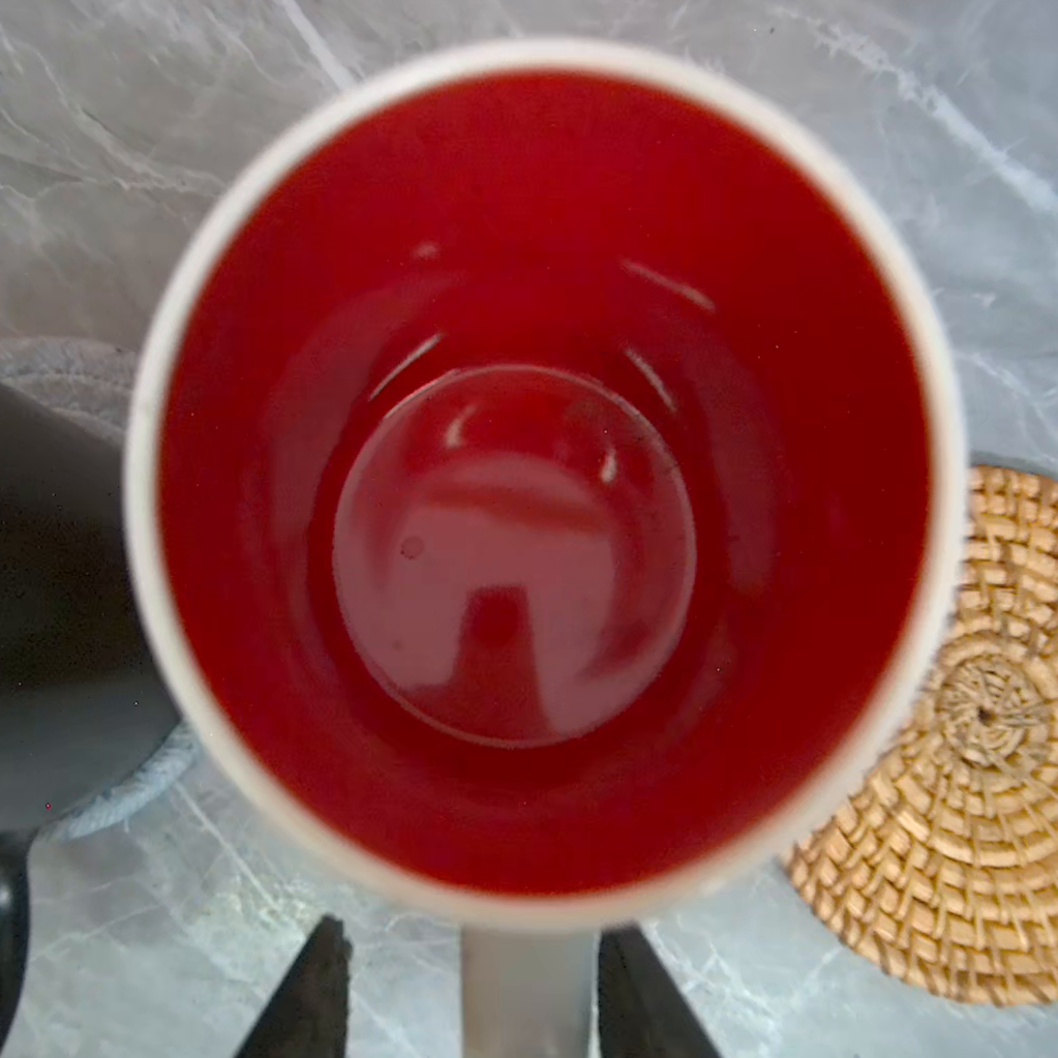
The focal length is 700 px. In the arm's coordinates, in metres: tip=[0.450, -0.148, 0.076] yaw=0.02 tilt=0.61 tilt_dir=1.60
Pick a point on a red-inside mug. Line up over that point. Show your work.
Red-inside mug: at (557, 564)
Where the gripper would land: (469, 964)
Gap right in the image ≈ 0.018 m
Gap up in the image ≈ 0.057 m
Image right, in the arm's axes = (cos(yaw), sin(yaw)) = (cos(0.02), sin(0.02)) = (1.000, 0.020)
Image up, in the arm's axes = (-sin(yaw), cos(yaw)) = (-0.020, 1.000)
Move = gap right * image right + gap up * image up = 0.018 * (1.000, 0.020) + 0.057 * (-0.020, 1.000) = (0.017, 0.057) m
Goal = tip + move = (0.450, -0.148) + (0.017, 0.057) = (0.467, -0.091) m
Distance to move = sqrt(0.017^2 + 0.057^2) = 0.059 m
Lined up already (within 0.02 m)? 0.059 >= 0.02, so no
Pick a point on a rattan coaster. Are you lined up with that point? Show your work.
Rattan coaster: at (1020, 856)
Where the gripper would land: (469, 964)
Gap right in the image ≈ 0.117 m
Gap up in the image ≈ 0.000 m
Image right, in the arm's axes = (cos(yaw), sin(yaw)) = (cos(0.02), sin(0.02)) = (1.000, 0.020)
Image up, in the arm's axes = (-sin(yaw), cos(yaw)) = (-0.020, 1.000)
Move = gap right * image right + gap up * image up = 0.117 * (1.000, 0.020) + 0.000 * (-0.020, 1.000) = (0.117, 0.002) m
Goal = tip + move = (0.450, -0.148) + (0.117, 0.002) = (0.567, -0.146) m
Distance to move = sqrt(0.117^2 + 0.002^2) = 0.117 m
Lined up (within 0.02 m)? 0.117 >= 0.02, so no
